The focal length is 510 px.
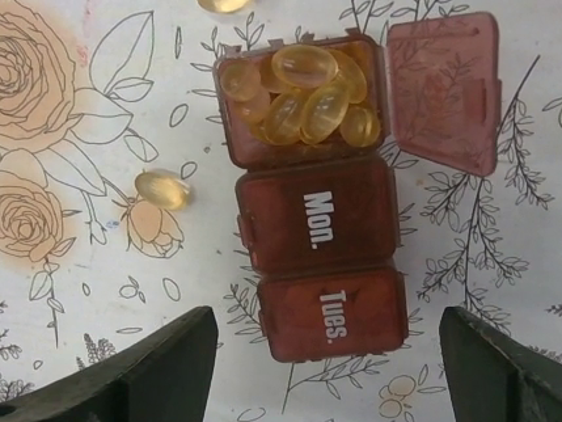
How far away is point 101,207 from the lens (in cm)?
15.9

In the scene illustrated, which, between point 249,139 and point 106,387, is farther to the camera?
point 249,139

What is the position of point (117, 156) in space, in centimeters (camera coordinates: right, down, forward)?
(-4.7, -1.5, 15.4)

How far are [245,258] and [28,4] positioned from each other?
0.291 feet

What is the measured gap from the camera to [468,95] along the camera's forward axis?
8.9 centimetres

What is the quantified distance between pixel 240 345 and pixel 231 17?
0.100 m

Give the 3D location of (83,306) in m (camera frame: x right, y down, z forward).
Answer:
(-0.064, 0.031, 0.170)

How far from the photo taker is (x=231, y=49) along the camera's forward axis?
0.142 m

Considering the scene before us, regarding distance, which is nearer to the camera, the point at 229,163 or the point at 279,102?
the point at 279,102

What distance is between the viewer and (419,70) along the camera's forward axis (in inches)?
4.01

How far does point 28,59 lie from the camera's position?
14.7cm

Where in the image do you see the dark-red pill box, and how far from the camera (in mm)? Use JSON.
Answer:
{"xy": [318, 216], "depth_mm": 129}

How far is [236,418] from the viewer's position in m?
0.181

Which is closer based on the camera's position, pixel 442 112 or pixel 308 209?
pixel 442 112

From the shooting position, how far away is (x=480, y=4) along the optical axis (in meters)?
0.133

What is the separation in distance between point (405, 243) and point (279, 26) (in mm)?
71

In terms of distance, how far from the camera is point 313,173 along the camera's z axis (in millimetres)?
127
